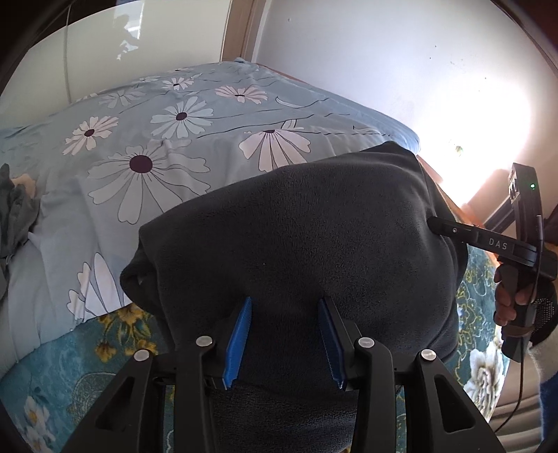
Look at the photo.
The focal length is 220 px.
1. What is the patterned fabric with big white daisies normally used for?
Covering a bed
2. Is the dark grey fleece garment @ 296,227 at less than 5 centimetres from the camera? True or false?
False.
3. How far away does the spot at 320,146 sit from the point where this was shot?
About 33.2 centimetres.
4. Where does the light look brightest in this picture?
On the wall at the upper right
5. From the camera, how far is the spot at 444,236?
About 16.8 centimetres.
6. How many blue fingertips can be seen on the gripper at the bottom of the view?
There are two blue fingertips.
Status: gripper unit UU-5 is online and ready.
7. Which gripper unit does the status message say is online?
The status message says unit UU-5 is online.
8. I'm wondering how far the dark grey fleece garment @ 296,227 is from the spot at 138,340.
About 21.9 centimetres.
